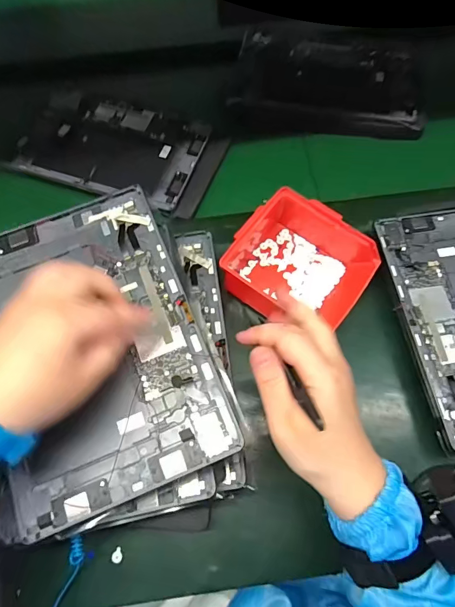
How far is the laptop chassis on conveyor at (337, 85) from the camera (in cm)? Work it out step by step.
Edge pixels: (226, 91), (420, 98)
True size ~ 28.0 cm
Size in the image = sqrt((420 - 226)**2 + (98 - 91)**2) = 194 px
Focal length ~ 400 px
Distance from the camera = focal length * true size / size in the image = 400 * 28.0 / 194 = 57.7 cm
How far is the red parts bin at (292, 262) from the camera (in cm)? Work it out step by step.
Edge pixels: (238, 230), (354, 306)
True size ~ 15.3 cm
Size in the image = sqrt((354 - 238)**2 + (306 - 230)**2) = 139 px
Distance from the camera = focal length * true size / size in the image = 400 * 15.3 / 139 = 44.0 cm
